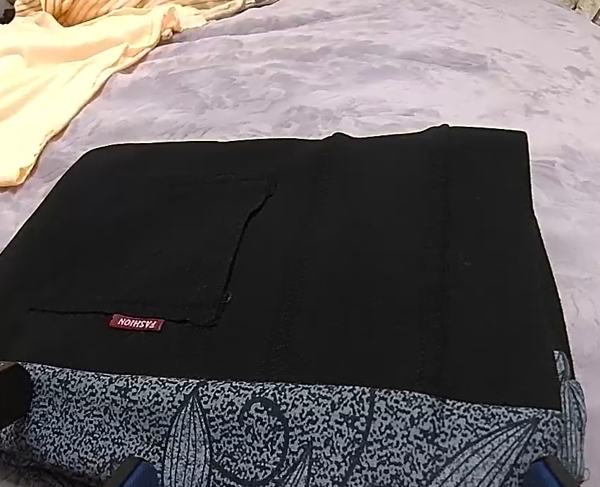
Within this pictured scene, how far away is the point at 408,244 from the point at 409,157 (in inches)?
2.29

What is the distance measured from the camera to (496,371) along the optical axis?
120 mm

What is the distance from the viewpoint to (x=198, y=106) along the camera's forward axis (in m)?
0.389

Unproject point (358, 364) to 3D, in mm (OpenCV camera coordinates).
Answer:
(18, 37, 129)

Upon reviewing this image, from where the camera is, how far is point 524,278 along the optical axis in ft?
0.477

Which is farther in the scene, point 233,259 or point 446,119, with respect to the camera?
point 446,119

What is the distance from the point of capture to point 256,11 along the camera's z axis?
0.721 meters

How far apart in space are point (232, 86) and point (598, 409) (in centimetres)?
40.0

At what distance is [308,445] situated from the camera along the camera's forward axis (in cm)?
11.3

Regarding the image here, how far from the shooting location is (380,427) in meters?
0.112

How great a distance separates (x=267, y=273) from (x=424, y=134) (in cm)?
11.6

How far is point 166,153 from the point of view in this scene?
0.242 meters

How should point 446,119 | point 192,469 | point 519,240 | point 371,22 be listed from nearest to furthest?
point 192,469, point 519,240, point 446,119, point 371,22

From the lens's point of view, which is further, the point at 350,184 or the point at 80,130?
the point at 80,130

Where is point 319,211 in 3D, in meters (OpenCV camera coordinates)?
(0.008, -0.014, 0.186)

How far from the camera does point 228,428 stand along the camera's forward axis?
0.118m

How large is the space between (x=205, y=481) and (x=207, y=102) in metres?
0.352

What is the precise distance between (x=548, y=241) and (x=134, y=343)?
0.756ft

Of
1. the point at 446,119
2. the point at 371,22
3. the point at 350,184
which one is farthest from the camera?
the point at 371,22

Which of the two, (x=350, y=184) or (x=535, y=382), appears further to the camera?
(x=350, y=184)

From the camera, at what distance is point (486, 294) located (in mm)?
142

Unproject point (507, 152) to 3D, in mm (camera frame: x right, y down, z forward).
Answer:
(99, -49, 195)

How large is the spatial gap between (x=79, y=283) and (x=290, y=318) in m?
0.095
